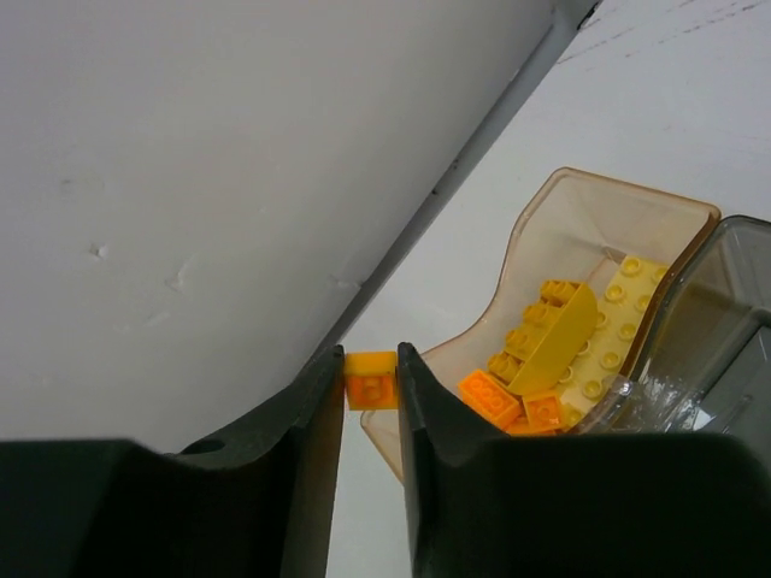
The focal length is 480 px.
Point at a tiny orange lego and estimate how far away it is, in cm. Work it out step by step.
Pixel: (371, 383)
Endpoints: (370, 351), (372, 409)
Apparent span = √((372 - 370)² + (409 - 351)²) = 58 px
Actual span ≈ 1.7 cm
Distance = focal length · actual span / apparent span = 480 · 1.7 / 58 = 14.1 cm
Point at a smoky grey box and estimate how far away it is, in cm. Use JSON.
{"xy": [723, 313], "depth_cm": 20.8}
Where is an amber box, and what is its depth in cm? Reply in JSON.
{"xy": [566, 199], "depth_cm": 23.5}
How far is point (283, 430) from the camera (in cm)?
8.2
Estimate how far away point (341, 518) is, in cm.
29.3
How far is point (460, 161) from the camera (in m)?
0.50
